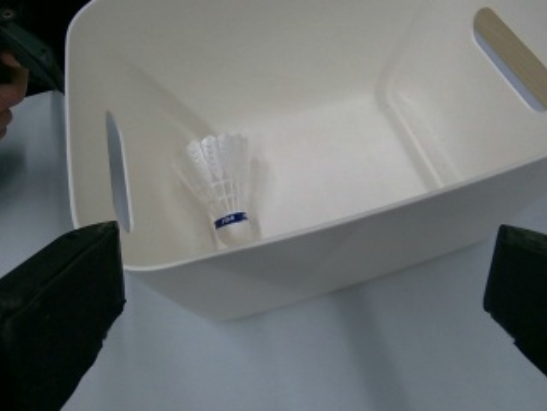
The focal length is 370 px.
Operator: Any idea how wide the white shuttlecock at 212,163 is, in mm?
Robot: roughly 46 mm
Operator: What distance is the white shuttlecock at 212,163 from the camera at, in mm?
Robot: Close to 297 mm.
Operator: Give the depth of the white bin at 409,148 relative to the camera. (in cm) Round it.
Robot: 32 cm, roughly.
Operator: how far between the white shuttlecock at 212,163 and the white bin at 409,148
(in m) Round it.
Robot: About 0.17 m, straight-line.
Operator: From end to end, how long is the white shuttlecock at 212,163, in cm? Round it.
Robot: Somewhere around 8 cm.
